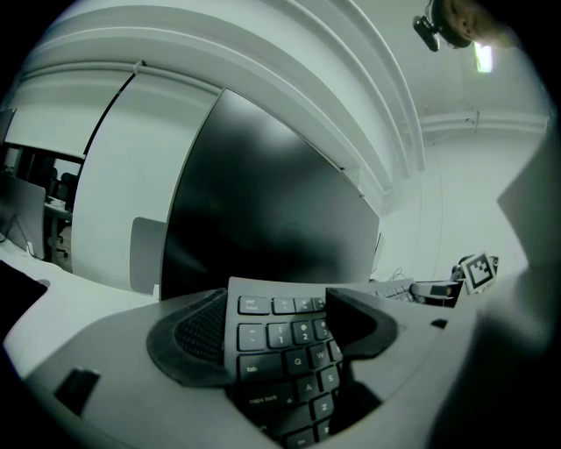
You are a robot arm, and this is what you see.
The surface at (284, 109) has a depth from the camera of 69.0 centimetres.
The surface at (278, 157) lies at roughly 13.4 centimetres from the camera.
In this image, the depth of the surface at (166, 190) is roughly 51.0 centimetres.
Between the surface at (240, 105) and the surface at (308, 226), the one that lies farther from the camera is the surface at (308, 226).
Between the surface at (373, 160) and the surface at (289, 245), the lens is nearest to the surface at (289, 245).
